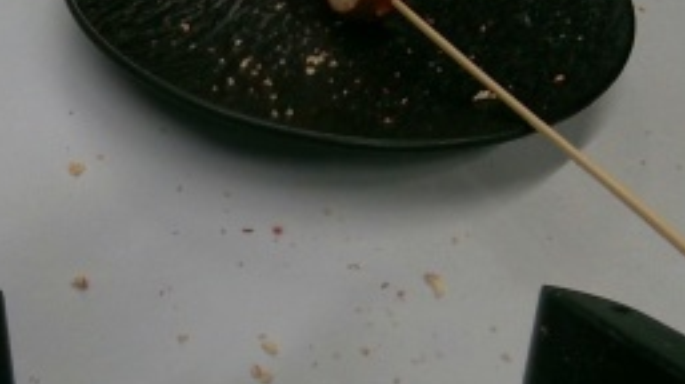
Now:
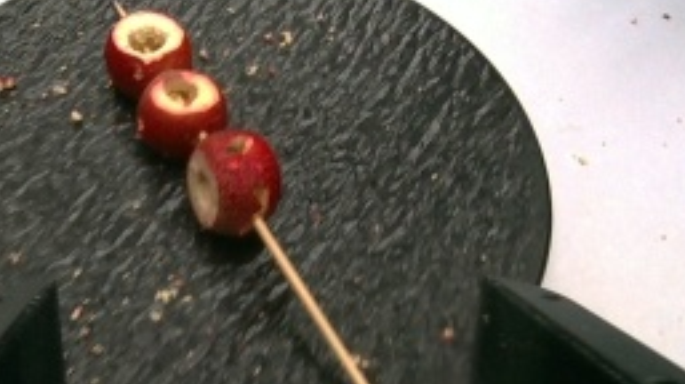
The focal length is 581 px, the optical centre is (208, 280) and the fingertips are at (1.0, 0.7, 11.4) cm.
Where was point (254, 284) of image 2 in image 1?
[388, 57]
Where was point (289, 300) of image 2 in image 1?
[420, 64]
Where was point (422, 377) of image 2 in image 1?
[541, 100]
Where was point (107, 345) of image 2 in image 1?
[275, 83]
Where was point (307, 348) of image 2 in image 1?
[440, 92]
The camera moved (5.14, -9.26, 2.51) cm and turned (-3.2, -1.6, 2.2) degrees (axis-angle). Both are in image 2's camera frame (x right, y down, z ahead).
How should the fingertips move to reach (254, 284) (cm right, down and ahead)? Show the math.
In image 1: (388, 57)
Lens distortion: small
With the camera's turn undone = (388, 57) rotated by (3.2, 1.6, -2.2) degrees = (401, 9)
Disparity in y = 9 - 284 = -275 px
Pixels from centre = 9 - 280 = -271 px
Depth = (focal length × move down - pixels from centre × move ahead) / disparity = (581 × (-9.26) - (-271) × 2.51) / (-275) = (-5380.06 - (-680.21)) / (-275) = -4699.85 / (-275) = 17.1 cm
Right of the camera = (x - centre x) × depth / focal length = (254 - 208) × 17.1 / 581 = 1.4 cm
Down from the camera = (y - centre y) × depth / focal length = (284 - 280) × 17.1 / 581 = 0.1 cm
Offset = (right, down, depth) - fingertips = (1.4, 0.1, 17.1) - (1.0, 0.7, 11.4) = (0.4, -0.6, 5.7) cm
Between the fingers? no
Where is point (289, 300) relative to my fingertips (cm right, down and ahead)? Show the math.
In image 1: (420, 64)
Lens distortion: small
With the camera's turn undone = (420, 64) rotated by (3.2, 1.6, -2.2) degrees = (434, 15)
Disparity in y = 15 - 300 = -285 px
Pixels from centre = 15 - 280 = -265 px
Depth = (focal length × move down - pixels from centre × move ahead) / disparity = (581 × (-9.26) - (-265) × 2.51) / (-285) = (-5380.06 - (-665.15)) / (-285) = -4714.91 / (-285) = 16.5 cm
Right of the camera = (x - centre x) × depth / focal length = (289 - 208) × 16.5 / 581 = 2.3 cm
Down from the camera = (y - centre y) × depth / focal length = (300 - 280) × 16.5 / 581 = 0.6 cm
Offset = (right, down, depth) - fingertips = (2.3, 0.6, 16.5) - (1.0, 0.7, 11.4) = (1.3, -0.1, 5.1) cm
Between the fingers? no
